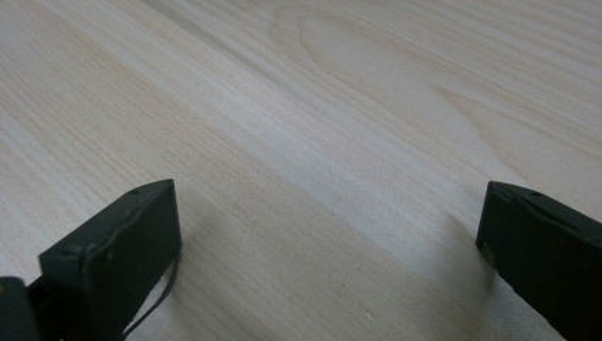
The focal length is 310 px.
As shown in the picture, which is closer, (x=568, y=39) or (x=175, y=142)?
(x=175, y=142)

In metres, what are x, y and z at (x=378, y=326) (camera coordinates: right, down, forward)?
(0.022, 0.045, 0.088)

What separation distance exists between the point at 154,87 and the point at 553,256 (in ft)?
0.458

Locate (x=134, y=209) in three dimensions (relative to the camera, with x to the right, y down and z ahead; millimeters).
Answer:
(-35, 8, 65)

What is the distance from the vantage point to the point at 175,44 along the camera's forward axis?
13.9 centimetres

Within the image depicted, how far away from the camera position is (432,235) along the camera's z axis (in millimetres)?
100

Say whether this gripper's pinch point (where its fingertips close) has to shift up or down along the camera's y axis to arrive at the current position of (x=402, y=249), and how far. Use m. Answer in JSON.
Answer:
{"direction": "down", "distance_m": 0.019}

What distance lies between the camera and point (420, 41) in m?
0.140

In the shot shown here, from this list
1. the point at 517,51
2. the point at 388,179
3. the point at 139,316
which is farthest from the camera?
the point at 517,51

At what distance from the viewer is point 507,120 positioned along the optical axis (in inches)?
4.76

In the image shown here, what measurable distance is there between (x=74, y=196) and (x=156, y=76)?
2.26 inches

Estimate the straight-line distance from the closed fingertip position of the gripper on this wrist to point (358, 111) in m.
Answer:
0.034

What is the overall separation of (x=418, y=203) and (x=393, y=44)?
3.01 inches

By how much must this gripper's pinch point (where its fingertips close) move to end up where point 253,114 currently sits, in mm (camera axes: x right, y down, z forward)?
(-27, -28, 9)

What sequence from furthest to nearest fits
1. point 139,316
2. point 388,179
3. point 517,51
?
point 517,51 > point 388,179 > point 139,316

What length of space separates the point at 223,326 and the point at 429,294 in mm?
61

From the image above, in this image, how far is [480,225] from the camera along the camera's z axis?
96 mm

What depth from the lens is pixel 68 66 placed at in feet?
0.436

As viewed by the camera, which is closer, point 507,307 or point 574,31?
point 507,307

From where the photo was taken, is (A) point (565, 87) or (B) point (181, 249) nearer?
(B) point (181, 249)

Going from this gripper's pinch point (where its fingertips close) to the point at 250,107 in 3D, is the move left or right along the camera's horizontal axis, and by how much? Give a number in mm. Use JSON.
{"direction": "left", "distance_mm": 29}

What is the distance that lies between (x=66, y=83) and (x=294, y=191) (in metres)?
0.108

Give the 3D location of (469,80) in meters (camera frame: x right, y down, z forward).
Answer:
(0.072, -0.038, 0.130)

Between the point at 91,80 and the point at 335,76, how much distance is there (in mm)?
103

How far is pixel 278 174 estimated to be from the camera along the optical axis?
11.0 cm

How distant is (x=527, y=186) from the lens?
0.108 meters

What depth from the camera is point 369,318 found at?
0.089m
